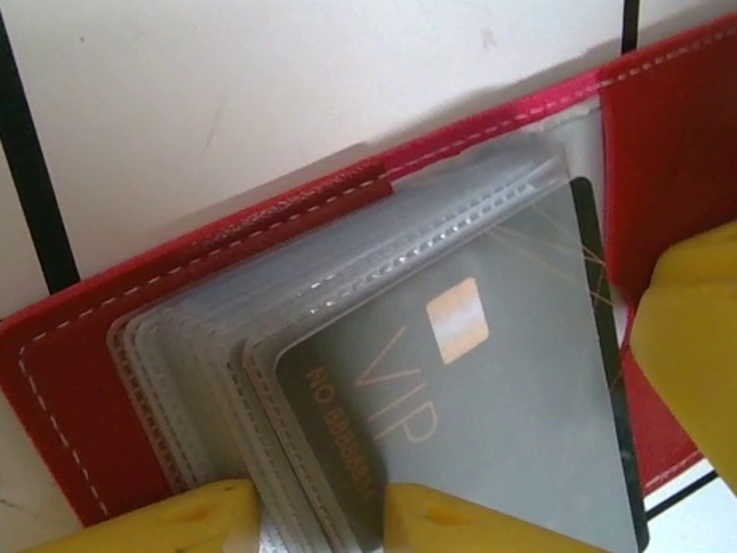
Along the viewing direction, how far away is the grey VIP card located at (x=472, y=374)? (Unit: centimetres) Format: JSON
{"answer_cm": 9.4}

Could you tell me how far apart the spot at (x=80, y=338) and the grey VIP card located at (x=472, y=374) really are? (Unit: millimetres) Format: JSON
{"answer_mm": 55}

